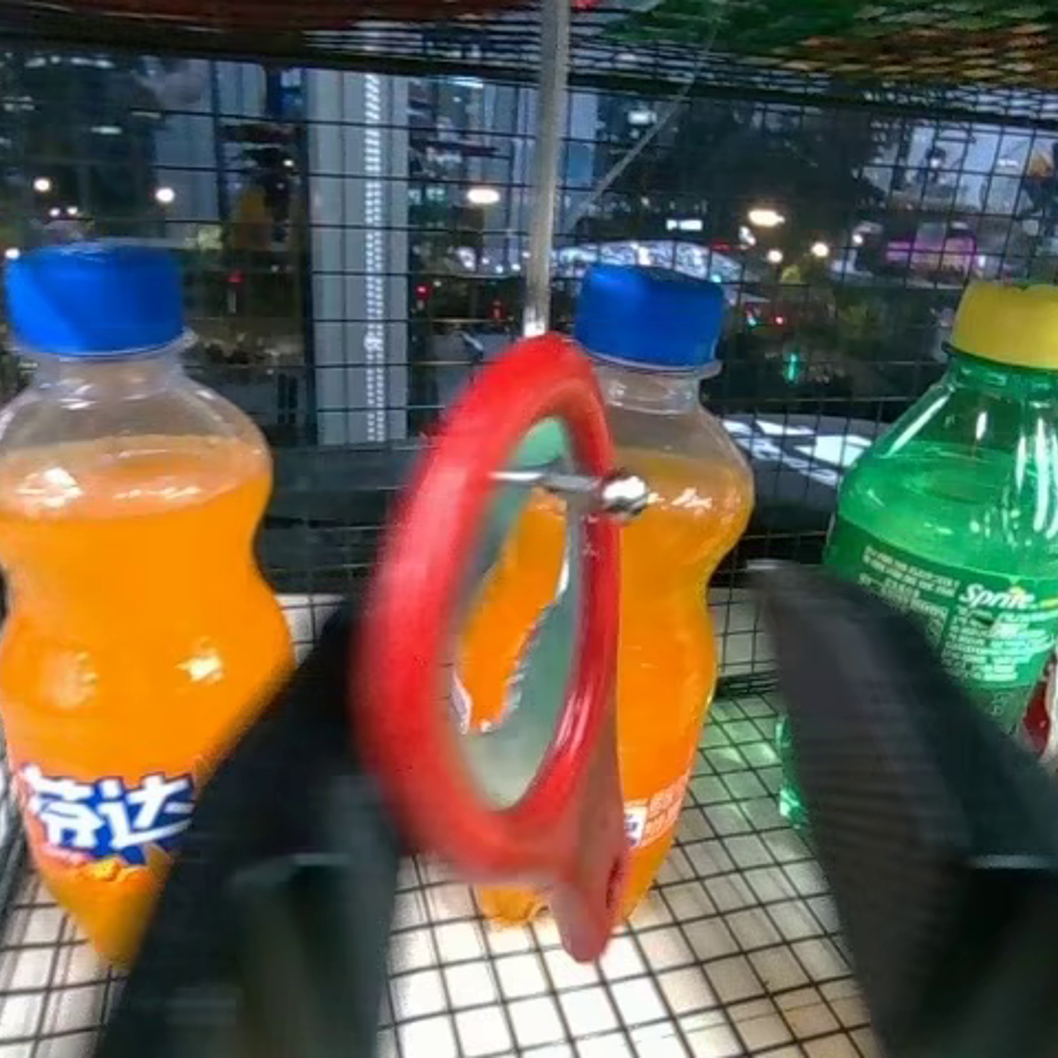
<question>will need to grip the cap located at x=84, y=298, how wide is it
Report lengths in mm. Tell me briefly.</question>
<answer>Maybe 20 millimeters.</answer>
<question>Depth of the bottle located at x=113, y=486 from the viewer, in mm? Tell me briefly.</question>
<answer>150 millimeters, roughly.</answer>
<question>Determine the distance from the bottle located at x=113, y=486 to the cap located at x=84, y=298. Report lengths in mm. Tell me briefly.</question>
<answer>33 millimeters</answer>
